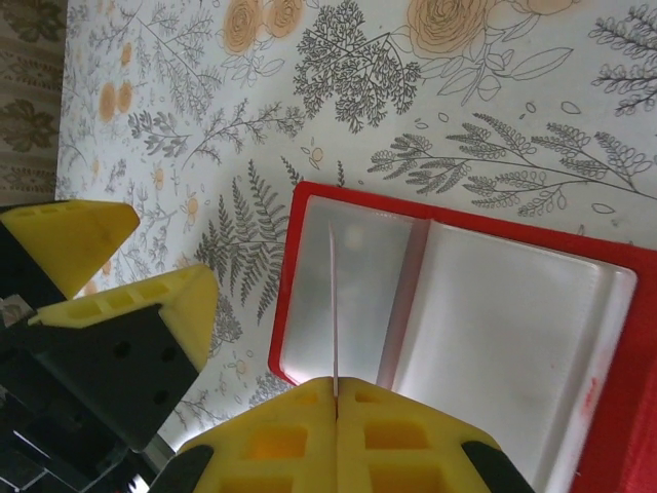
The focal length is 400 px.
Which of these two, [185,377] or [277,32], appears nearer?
[185,377]

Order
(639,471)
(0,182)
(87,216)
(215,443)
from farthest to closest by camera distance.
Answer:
(0,182) > (87,216) > (639,471) > (215,443)

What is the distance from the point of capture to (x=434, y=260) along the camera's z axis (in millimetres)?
170

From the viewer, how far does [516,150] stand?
151 millimetres

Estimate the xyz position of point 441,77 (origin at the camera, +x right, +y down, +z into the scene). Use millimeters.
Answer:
(47, -72, 170)

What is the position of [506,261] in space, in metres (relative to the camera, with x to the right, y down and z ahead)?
(0.067, 0.006, 0.153)

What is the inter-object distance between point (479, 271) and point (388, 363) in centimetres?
5.8

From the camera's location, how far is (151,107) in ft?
1.107

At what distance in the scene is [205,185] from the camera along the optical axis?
28.5cm

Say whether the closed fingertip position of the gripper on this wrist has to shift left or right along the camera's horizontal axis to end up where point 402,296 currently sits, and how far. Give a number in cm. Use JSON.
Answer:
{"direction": "right", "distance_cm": 3.0}

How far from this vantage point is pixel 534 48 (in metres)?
0.147

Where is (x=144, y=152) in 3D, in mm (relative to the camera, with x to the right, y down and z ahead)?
(-163, -81, 346)

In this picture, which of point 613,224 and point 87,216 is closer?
point 613,224

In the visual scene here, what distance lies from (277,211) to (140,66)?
22.6cm

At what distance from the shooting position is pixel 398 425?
0.233 ft

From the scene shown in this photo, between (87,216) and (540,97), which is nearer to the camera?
(540,97)

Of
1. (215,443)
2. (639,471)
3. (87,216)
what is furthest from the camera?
(87,216)

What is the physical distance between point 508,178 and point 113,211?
0.208 metres

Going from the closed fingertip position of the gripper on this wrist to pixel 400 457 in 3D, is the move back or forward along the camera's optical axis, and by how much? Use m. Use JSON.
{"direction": "back", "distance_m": 0.033}

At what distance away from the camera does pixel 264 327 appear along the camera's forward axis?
0.245 m

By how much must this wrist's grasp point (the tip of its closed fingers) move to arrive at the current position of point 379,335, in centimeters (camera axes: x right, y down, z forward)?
(2.0, 0.5, 8.8)

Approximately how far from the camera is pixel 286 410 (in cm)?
7.5

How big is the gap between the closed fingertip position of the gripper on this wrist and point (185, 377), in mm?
83

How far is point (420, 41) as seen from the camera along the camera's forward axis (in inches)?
6.95

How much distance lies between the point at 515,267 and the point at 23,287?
0.789ft

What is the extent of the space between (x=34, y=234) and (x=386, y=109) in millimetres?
190

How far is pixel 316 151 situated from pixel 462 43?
0.088 m
